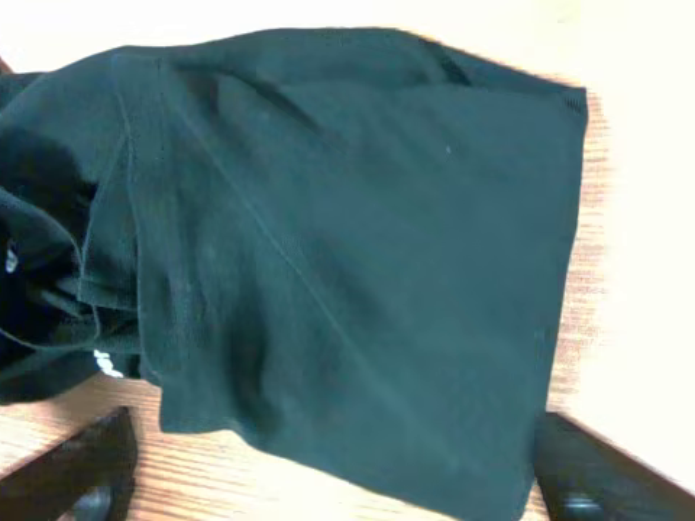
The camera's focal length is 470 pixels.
Depth of point (597, 117) from the viewer?
17.9 cm
What's the distance to point (504, 281) from the camera position?
19.4 cm
Point (669, 394) — depth?
19.0 cm
